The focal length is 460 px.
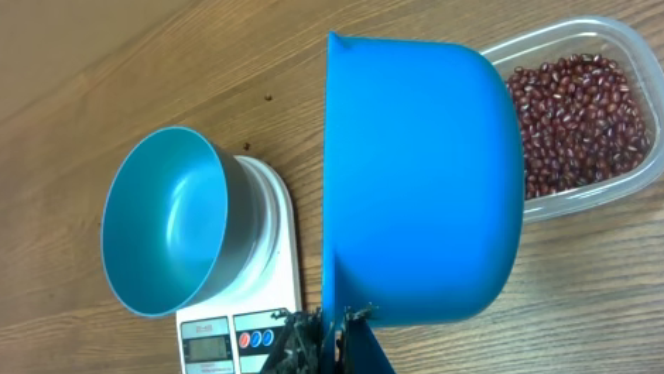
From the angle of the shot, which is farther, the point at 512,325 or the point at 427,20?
the point at 427,20

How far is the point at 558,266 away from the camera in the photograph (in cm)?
32.3

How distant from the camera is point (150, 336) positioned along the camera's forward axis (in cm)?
53.0

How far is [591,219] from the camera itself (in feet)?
1.040

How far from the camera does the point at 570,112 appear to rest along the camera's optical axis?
29.4 cm

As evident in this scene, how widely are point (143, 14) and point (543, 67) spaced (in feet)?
1.755

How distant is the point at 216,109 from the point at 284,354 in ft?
1.641

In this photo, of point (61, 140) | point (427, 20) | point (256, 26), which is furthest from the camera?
point (61, 140)

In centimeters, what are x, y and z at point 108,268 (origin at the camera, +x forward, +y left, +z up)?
(42.9, 20.7, -7.5)

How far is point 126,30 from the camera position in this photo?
0.649 m

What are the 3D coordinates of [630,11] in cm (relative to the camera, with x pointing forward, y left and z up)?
(32.6, -21.9, 12.9)

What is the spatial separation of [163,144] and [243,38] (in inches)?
7.15

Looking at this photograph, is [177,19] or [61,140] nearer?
[177,19]

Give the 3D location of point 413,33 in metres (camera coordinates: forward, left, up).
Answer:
(0.420, -0.076, 0.143)

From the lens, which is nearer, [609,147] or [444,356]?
[609,147]

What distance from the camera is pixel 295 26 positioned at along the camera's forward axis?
499 millimetres

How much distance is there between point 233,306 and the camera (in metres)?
0.445

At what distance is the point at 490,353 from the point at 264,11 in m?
0.427

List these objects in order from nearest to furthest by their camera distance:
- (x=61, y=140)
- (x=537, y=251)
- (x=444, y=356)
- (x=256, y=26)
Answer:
(x=537, y=251), (x=444, y=356), (x=256, y=26), (x=61, y=140)

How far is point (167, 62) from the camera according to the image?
610mm

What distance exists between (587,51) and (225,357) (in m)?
0.399

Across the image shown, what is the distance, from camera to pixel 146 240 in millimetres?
466

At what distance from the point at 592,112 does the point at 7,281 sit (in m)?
0.822
